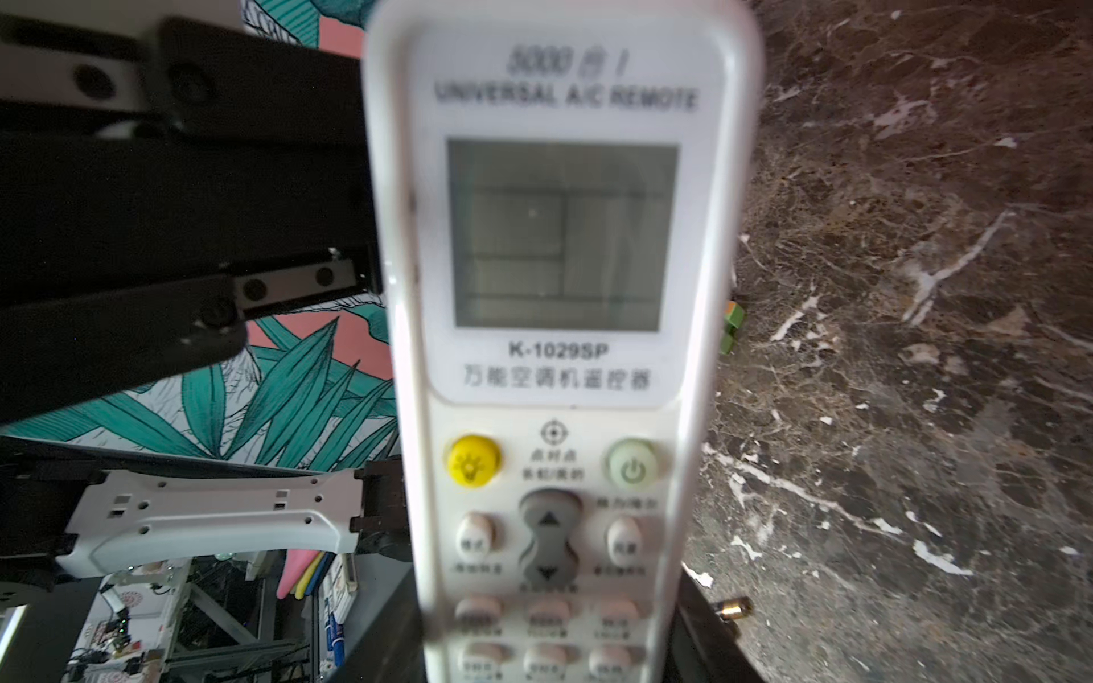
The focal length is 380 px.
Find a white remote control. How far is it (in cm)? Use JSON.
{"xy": [563, 122], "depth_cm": 4.6}
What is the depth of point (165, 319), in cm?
8.4
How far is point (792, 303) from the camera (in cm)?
28.0
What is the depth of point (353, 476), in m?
0.38
